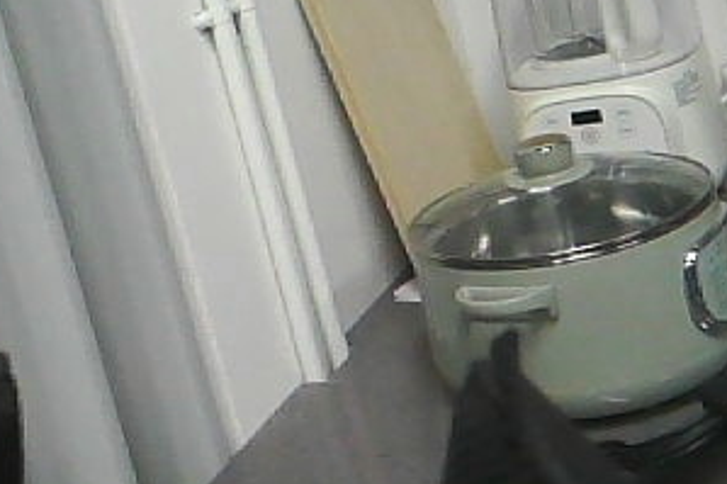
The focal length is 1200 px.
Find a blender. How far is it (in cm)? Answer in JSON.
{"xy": [592, 25], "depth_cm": 127.0}
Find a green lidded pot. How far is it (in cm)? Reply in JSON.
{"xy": [577, 268], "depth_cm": 85.3}
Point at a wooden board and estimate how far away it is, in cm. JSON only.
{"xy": [397, 88], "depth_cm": 125.9}
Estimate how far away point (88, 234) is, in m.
0.906
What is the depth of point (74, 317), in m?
0.849
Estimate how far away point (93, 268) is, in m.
0.906
